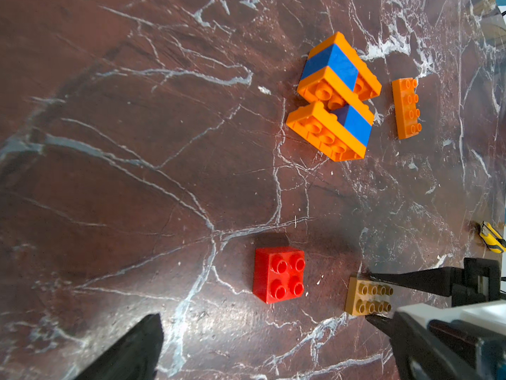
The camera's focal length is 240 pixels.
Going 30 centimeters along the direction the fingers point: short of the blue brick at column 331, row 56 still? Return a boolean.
false
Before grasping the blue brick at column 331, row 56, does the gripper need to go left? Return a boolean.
false
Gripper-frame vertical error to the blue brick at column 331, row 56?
up by 9.1 centimeters
